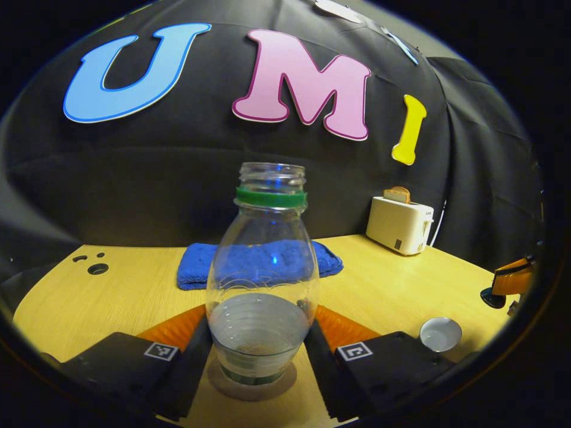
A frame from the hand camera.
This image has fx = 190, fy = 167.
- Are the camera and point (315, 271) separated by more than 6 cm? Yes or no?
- Yes.
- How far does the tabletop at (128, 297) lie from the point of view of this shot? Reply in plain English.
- About 17.9 cm from the camera.
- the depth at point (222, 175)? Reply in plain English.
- It's 38.0 cm away.
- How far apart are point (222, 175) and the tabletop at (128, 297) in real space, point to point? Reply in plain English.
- 32.2 cm
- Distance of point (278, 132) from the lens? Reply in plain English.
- It's roughly 38.8 cm from the lens.
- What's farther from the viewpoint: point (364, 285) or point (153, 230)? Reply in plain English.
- That's point (153, 230).
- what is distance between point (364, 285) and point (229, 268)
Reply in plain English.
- Around 30.3 cm.
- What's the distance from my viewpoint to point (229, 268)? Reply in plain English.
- Somewhere near 8.5 cm.
